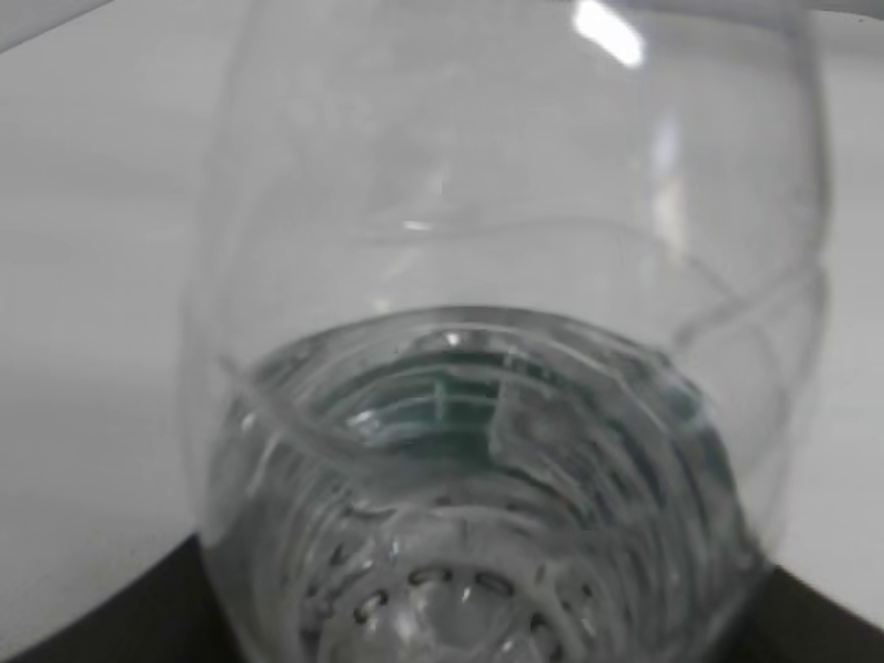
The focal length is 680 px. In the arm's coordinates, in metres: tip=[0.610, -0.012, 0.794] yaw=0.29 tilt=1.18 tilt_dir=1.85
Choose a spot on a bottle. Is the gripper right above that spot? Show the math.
Bottle: pixel (511, 375)
Going straight down, the gripper lands at: (450, 627)
Gap right in the picture ≈ 0.017 m
Gap up in the picture ≈ 0.063 m
Picture right, in the arm's axes = (cos(yaw), sin(yaw)) = (cos(0.29), sin(0.29)) = (0.958, 0.286)
Picture up, in the arm's axes = (-sin(yaw), cos(yaw)) = (-0.286, 0.958)
Move = gap right × picture right + gap up × picture up = 0.017 × (0.958, 0.286) + 0.063 × (-0.286, 0.958) = (-0.002, 0.065) m
Goal = tip + move = (0.610, -0.012) + (-0.002, 0.065) = (0.608, 0.053) m
Length of the move = √((-0.002)² + 0.065²) = 0.065 m
Lined up (within 0.02 m)? 0.065 ≥ 0.02, so no
